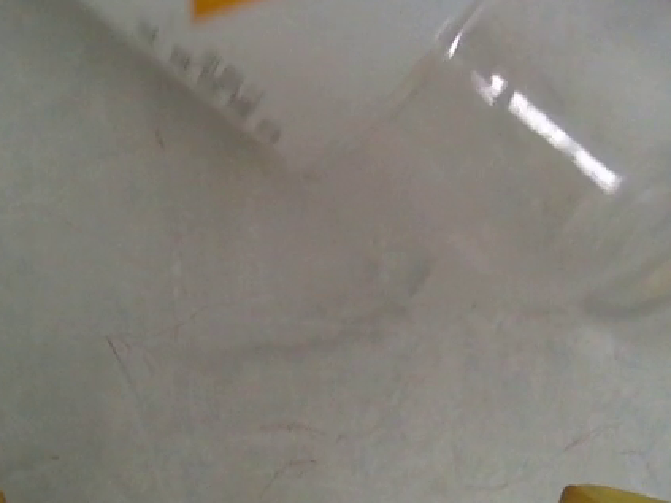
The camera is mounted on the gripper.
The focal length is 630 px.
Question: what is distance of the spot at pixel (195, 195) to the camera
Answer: 12.5 cm

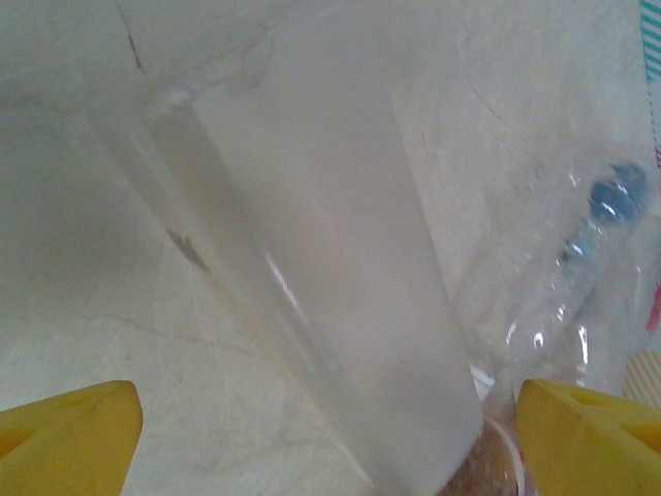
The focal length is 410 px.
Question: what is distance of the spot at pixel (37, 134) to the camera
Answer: 9.8 cm

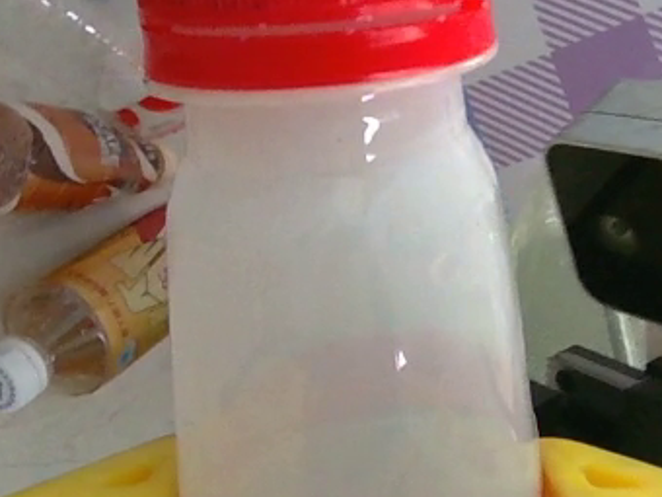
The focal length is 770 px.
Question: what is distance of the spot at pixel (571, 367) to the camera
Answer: 17.0 cm

